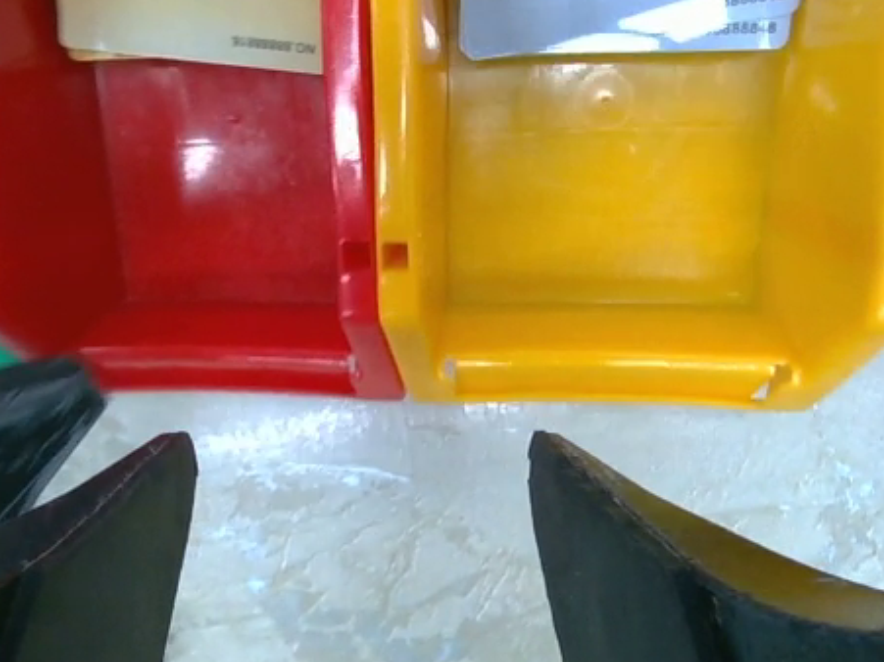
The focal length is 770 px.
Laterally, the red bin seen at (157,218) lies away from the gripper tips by 2.9 inches left.
